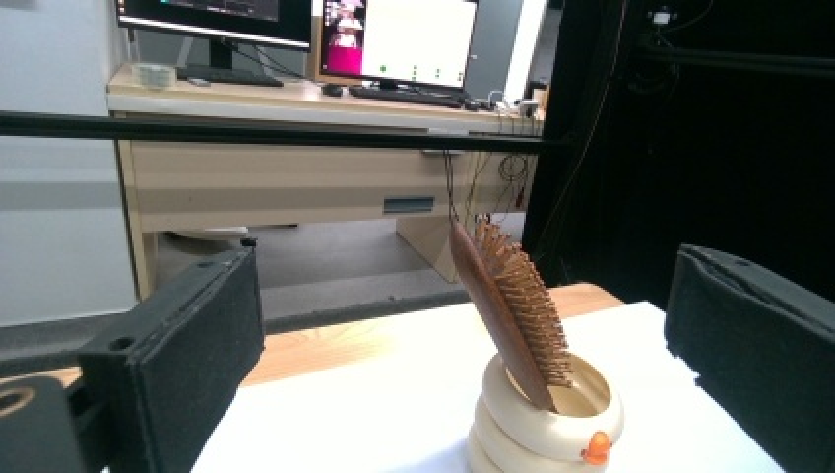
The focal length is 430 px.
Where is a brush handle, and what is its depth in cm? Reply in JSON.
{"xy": [485, 292], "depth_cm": 23.4}
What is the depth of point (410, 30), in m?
1.665
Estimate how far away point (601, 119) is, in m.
1.385
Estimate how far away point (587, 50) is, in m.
1.332
